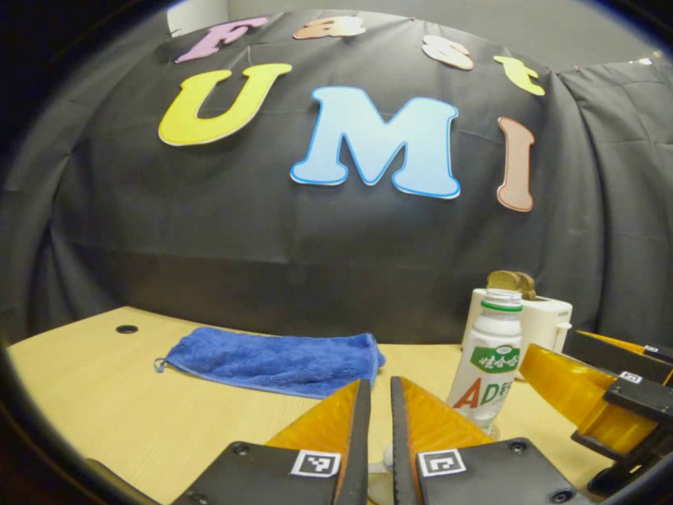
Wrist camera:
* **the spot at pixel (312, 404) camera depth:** 31.7 centimetres
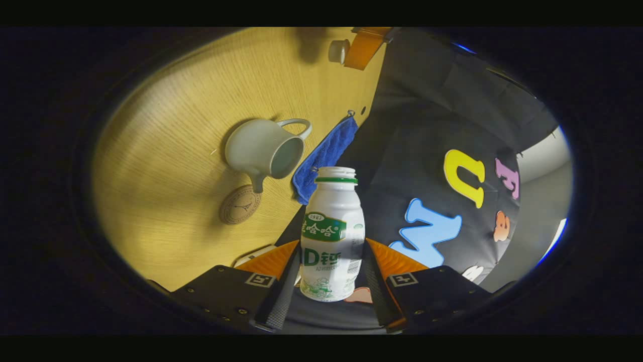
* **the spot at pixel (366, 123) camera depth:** 74.7 centimetres
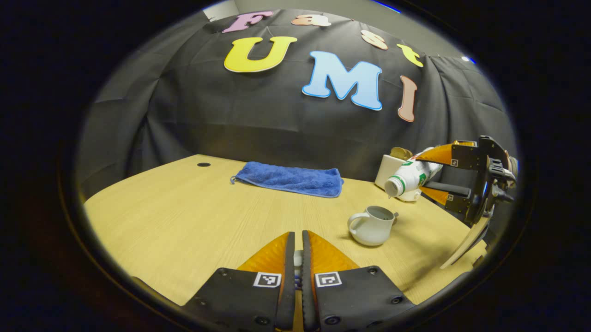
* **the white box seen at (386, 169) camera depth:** 59.9 centimetres
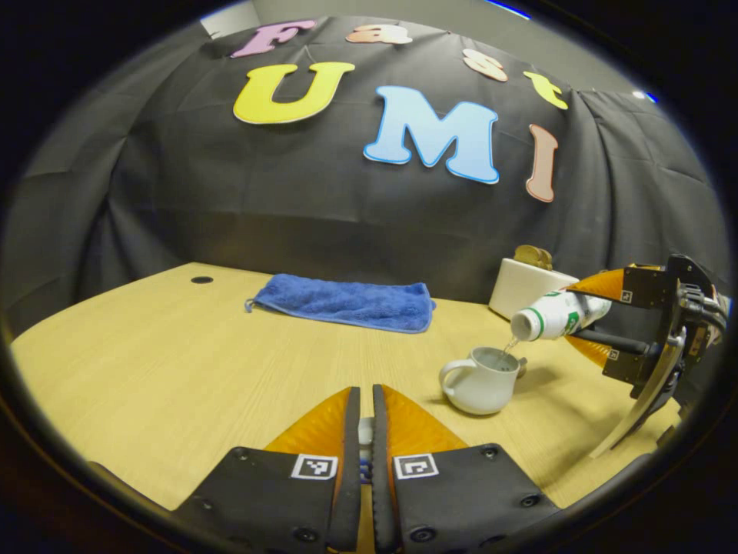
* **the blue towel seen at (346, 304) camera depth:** 47.9 centimetres
